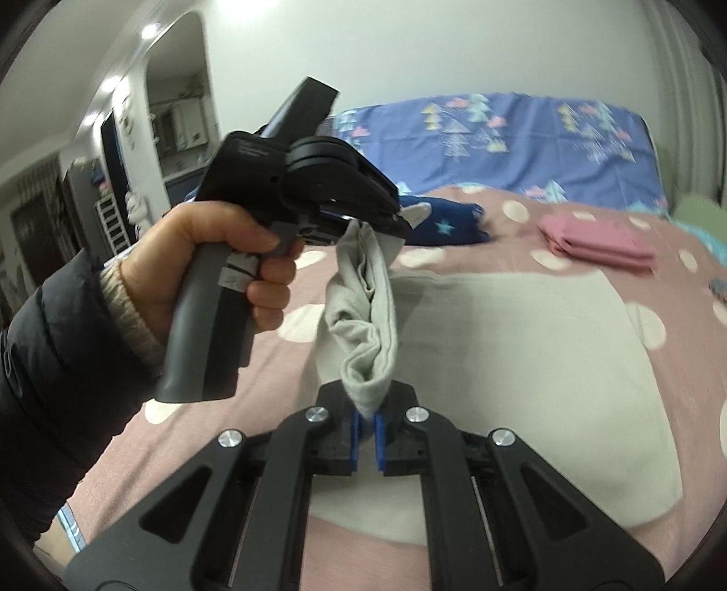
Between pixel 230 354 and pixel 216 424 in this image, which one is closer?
pixel 230 354

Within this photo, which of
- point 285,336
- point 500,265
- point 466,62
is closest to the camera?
point 285,336

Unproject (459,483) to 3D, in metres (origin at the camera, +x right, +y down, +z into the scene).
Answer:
(0.023, 0.046, 0.052)

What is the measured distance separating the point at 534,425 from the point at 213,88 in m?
2.285

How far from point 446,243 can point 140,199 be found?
3351mm

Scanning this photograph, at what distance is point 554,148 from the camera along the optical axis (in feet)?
2.562

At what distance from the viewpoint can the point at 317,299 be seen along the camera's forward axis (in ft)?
1.157

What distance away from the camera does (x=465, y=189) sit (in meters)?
0.720

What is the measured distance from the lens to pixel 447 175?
3.140 ft

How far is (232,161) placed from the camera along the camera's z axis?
10.1cm

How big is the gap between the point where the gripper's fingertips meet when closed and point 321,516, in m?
0.114

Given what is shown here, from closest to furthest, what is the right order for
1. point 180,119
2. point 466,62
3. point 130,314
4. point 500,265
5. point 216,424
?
1. point 130,314
2. point 216,424
3. point 500,265
4. point 466,62
5. point 180,119

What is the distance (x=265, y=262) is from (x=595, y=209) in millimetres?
847

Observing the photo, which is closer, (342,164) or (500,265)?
(342,164)

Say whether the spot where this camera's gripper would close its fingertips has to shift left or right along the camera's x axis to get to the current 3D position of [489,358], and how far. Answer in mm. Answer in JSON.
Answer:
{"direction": "right", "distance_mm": 107}

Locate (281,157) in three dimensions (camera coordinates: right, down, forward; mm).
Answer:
(-37, -60, 115)

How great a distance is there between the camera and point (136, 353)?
97 mm

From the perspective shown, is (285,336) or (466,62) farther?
(466,62)

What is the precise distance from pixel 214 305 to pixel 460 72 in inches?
52.64

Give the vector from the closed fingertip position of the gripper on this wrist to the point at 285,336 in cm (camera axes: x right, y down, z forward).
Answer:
(-8.7, 1.6, 16.9)

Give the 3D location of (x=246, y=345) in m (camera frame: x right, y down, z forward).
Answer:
(-0.056, 0.028, 0.126)

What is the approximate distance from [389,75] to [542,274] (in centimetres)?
121.7

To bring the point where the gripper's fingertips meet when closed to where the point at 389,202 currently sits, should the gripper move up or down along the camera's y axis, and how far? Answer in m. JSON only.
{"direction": "up", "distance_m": 0.088}

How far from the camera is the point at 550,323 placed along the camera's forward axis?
0.236 meters

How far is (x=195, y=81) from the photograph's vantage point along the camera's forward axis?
2.491 meters

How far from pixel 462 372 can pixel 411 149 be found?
101.3 centimetres

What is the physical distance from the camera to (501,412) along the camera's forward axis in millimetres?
173
